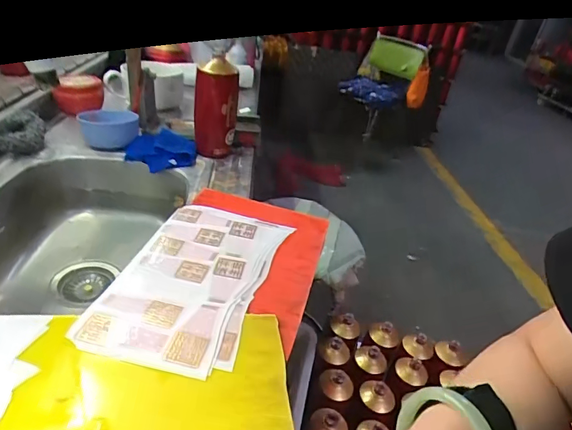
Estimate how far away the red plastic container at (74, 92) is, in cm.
95.3
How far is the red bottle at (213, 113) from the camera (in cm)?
82.5
